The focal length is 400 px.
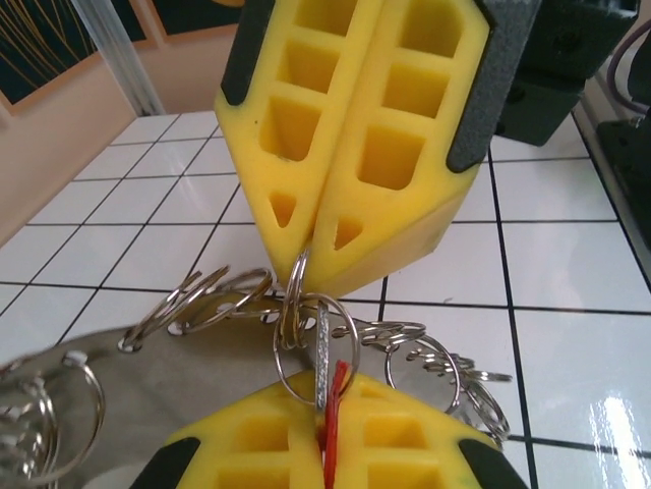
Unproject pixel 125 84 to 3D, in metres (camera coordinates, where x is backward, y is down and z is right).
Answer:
(-0.760, -0.310, -0.377)

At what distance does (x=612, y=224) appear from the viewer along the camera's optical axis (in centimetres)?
35.0

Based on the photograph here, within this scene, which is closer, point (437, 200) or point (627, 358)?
point (437, 200)

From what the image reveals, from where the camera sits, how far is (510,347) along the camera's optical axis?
0.947 ft

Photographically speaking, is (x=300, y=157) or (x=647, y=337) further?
(x=647, y=337)

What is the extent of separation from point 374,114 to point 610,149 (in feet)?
1.47

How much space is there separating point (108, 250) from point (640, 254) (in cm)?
53.0

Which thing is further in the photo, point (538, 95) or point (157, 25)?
point (157, 25)

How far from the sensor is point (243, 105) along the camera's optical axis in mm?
75

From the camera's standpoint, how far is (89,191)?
58.0 centimetres

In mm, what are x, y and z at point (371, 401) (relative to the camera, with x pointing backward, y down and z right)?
(-76, 29, 9)

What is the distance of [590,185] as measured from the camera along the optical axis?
15.36 inches

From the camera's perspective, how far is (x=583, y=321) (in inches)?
11.50

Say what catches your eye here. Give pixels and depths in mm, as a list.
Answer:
- bright red plastic tag (332,449): 60 mm

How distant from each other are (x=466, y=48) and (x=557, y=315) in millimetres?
288

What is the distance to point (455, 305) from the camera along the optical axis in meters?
0.33

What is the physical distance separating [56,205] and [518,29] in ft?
2.13

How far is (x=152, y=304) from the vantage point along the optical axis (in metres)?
0.39
